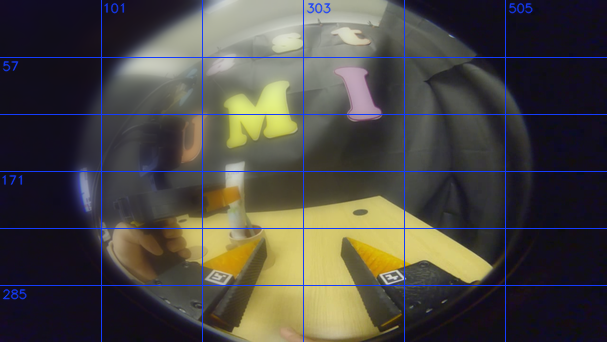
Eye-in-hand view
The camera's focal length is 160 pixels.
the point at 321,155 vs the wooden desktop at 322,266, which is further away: The point at 321,155, by depth.
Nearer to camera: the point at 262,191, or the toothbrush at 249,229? It's the toothbrush at 249,229.
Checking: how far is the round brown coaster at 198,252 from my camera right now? Its depth is about 308 mm.
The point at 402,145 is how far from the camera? Roughly 543 mm.
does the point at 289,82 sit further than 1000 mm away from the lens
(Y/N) N
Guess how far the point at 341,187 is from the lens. Estimated at 619 mm.
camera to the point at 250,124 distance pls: Depth: 633 mm.
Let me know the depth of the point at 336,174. Maybe 611 mm.
